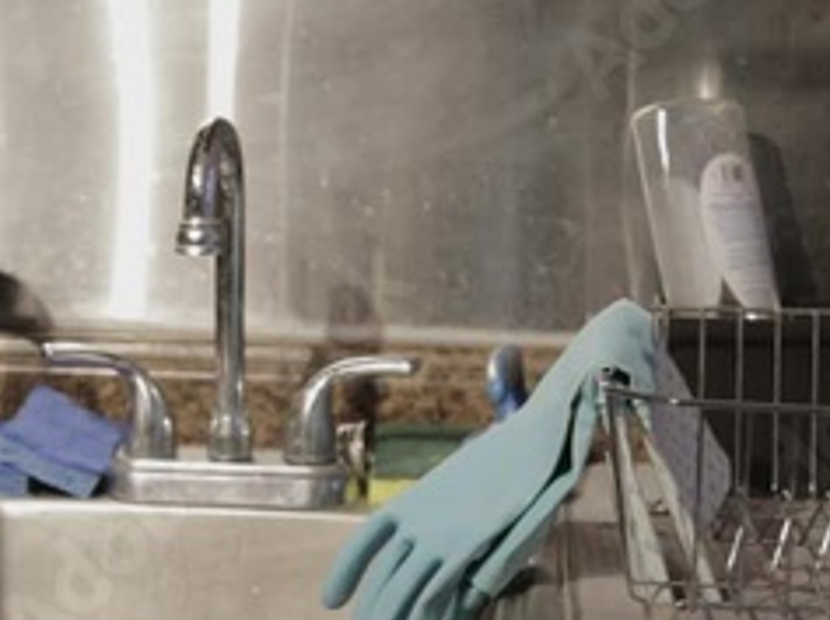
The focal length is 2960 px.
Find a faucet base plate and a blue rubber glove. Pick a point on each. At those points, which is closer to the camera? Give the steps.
Faucet base plate: at (225, 481), depth ≈ 190.2 cm
Blue rubber glove: at (481, 502), depth ≈ 166.8 cm
Comparison: 166.8 < 190.2
Closer: blue rubber glove
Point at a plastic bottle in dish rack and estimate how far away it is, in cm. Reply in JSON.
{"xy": [705, 204], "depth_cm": 192.0}
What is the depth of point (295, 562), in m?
1.885
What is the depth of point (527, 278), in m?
2.028
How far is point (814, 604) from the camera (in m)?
1.614
